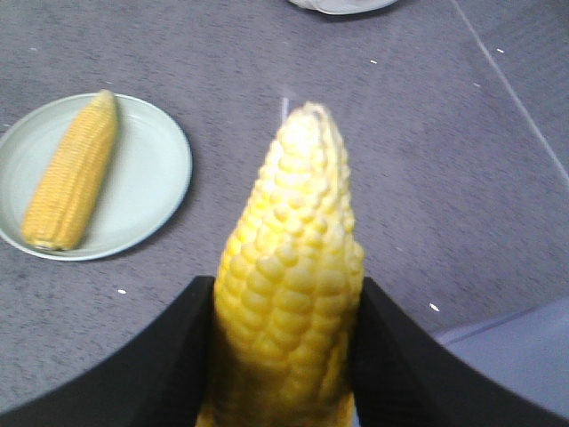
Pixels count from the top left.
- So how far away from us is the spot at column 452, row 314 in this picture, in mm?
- Somewhere near 416 millimetres.
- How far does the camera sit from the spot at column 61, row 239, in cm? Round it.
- The spot at column 61, row 239 sits about 39 centimetres away.
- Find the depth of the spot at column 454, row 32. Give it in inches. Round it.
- The camera is 24 inches from the spot at column 454, row 32.
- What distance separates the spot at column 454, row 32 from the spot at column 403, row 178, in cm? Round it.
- Best guess: 26 centimetres.
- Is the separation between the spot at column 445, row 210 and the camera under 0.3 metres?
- No
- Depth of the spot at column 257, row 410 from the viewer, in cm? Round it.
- Estimated at 10 centimetres.
